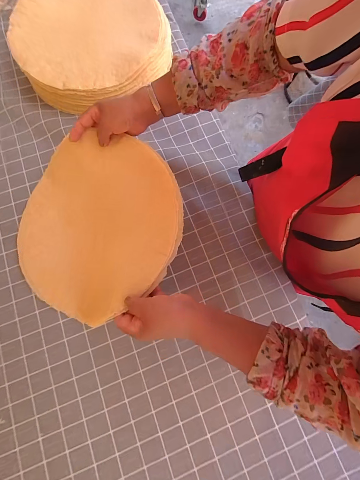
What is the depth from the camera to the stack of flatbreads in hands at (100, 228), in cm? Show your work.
Edge pixels: (92, 130), (92, 328)
Real size across the line of sight ≈ 37.0 cm
Size in pixels = 328 − 130 = 198 px
Focal length ≈ 230 px
Distance from the camera = focal length × real size / size in pixels = 230 × 37.0 / 198 = 43.0 cm
